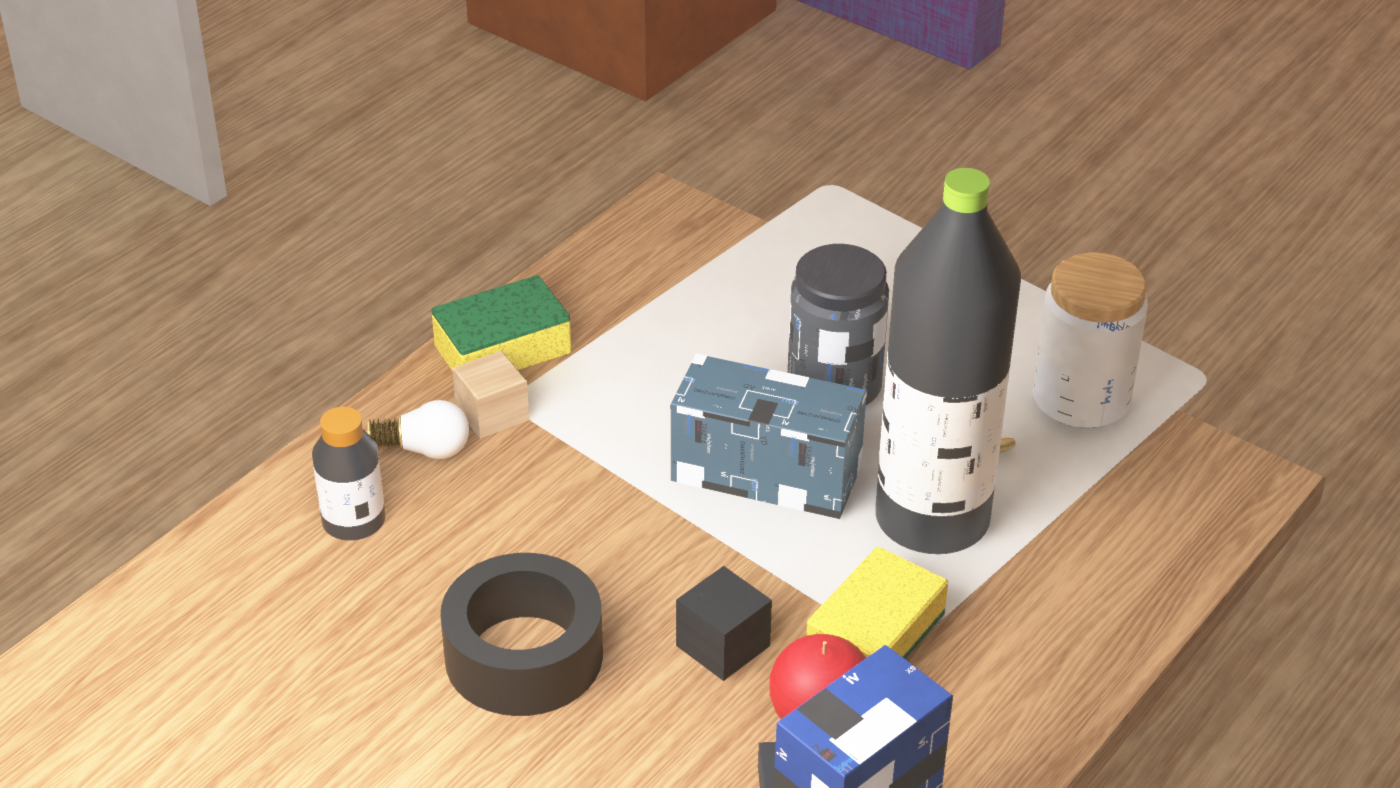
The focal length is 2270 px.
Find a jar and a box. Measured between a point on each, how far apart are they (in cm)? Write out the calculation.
Jar: at (1090, 340), depth ~ 173.9 cm
Box: at (767, 435), depth ~ 169.1 cm
Offset in the image plane ~ 26.0 cm
Depth offset = 173.9 - 169.1 = 4.8 cm
Distance = sqrt(offset in the image plane**2 + depth offset**2) = sqrt(26.0**2 + 4.8**2) = 26.4 cm
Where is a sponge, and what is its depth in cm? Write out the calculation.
Pixel: (883, 605)
Edge pixels: (846, 580), (918, 643)
Apparent size = sqrt((918 - 846)**2 + (643 - 580)**2) = 96 px
True size ~ 6.8 cm
Depth = focal length * true size / apparent size = 2270 * 6.8 / 96 = 160.8 cm
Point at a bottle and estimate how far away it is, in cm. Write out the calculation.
Pixel: (348, 476)
Edge pixels: (315, 477), (379, 469)
Apparent size = sqrt((379 - 315)**2 + (477 - 469)**2) = 64 px
True size ~ 4.7 cm
Depth = focal length * true size / apparent size = 2270 * 4.7 / 64 = 166.7 cm
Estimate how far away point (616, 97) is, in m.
3.538
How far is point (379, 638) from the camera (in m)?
1.628
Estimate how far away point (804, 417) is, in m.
1.690
